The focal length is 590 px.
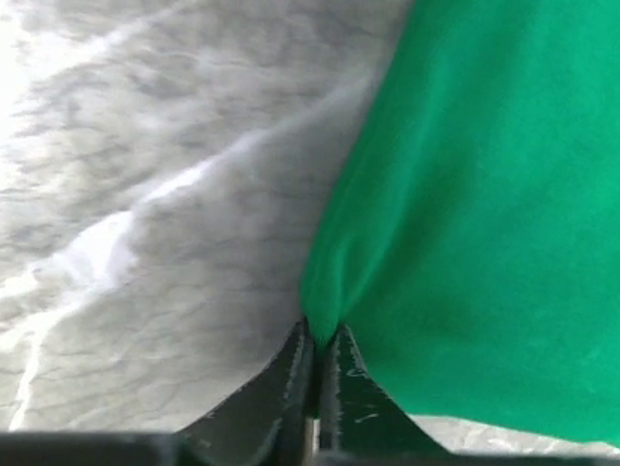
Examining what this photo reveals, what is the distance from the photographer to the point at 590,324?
172mm

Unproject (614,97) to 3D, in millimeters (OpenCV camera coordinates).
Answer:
(73, -33, 137)

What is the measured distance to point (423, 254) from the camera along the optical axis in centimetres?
14.4

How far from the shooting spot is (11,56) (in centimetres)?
10.4

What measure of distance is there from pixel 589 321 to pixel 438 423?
0.057m

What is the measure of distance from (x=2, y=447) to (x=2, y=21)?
0.088 meters

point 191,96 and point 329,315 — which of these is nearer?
point 191,96

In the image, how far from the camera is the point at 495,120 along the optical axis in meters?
0.131

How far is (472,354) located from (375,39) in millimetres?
94

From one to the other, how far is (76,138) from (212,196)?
2.8cm

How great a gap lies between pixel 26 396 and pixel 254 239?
0.065 m

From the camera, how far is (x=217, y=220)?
129 millimetres

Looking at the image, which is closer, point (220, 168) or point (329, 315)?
point (220, 168)

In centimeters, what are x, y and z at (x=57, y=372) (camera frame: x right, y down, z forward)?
(-5.8, 3.2, 13.7)

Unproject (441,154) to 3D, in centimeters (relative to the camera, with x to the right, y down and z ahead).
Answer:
(3.0, -1.8, 13.3)

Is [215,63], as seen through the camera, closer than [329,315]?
Yes

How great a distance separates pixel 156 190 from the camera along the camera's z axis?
12.2 cm

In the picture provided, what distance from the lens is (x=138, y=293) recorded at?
0.435 ft

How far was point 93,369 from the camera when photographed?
139 millimetres

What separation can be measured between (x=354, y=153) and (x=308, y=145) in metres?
0.011

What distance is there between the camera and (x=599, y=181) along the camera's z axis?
0.148 m
